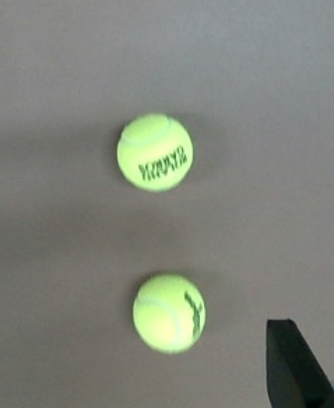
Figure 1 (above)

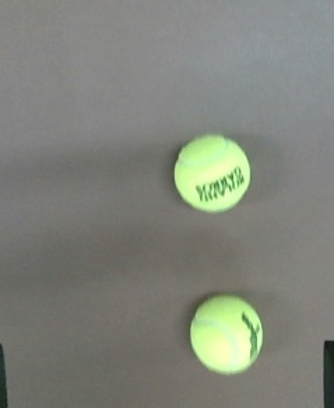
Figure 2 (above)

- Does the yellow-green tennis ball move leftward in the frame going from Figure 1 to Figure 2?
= no
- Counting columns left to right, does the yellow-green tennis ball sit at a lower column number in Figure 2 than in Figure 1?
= no
